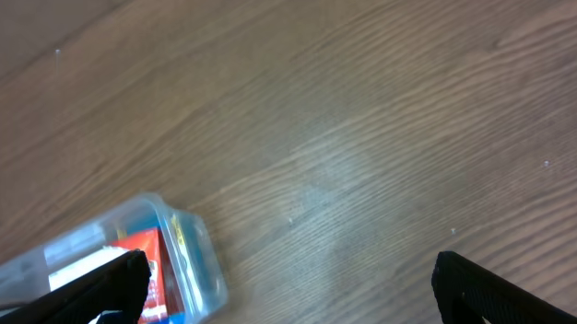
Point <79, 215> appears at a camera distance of 409 mm.
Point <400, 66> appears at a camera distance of 361 mm.
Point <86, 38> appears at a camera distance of 498 mm.
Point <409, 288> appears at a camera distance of 299 mm.
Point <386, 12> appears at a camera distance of 384 mm.
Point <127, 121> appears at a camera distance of 432 mm.
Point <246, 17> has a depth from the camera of 433 mm.
